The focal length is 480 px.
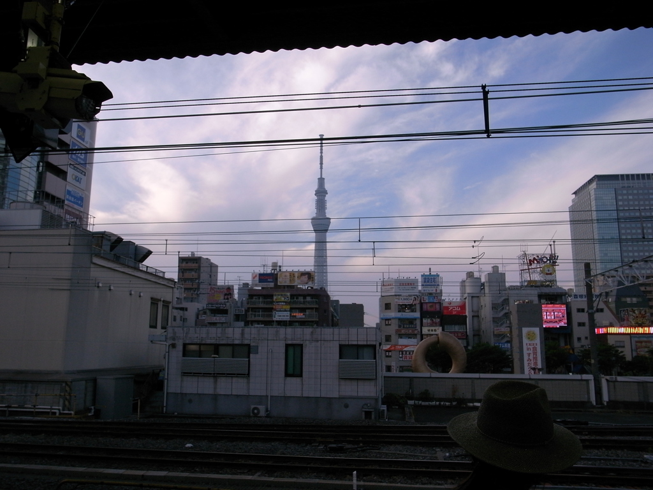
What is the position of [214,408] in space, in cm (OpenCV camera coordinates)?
(-542, 792, 2327)

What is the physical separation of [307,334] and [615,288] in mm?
16465

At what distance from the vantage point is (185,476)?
29.7ft

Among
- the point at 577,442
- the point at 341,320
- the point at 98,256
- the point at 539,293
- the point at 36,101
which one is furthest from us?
the point at 539,293

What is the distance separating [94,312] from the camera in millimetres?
24734

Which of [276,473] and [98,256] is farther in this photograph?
[98,256]

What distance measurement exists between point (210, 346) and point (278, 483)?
52.0 feet

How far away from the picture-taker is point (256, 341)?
928 inches

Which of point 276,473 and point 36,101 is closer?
point 36,101

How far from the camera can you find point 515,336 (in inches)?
1785

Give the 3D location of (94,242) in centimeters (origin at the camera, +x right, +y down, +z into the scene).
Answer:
(-1231, -12, 2545)

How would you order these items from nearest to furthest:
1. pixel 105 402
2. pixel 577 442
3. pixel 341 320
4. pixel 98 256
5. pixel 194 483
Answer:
pixel 577 442
pixel 194 483
pixel 105 402
pixel 98 256
pixel 341 320

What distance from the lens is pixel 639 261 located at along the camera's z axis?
2212cm

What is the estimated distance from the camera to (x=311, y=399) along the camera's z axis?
74.3 ft

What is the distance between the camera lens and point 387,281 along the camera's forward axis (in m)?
75.9

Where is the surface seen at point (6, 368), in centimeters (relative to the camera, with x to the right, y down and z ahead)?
(-1498, 578, 2252)

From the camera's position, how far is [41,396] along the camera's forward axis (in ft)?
69.8

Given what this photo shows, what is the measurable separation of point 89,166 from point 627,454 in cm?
5395

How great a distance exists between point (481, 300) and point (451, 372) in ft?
161

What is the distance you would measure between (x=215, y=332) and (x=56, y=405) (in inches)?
292

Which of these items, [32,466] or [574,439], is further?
[32,466]

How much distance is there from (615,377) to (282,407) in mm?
17925

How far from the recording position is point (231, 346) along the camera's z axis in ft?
78.1
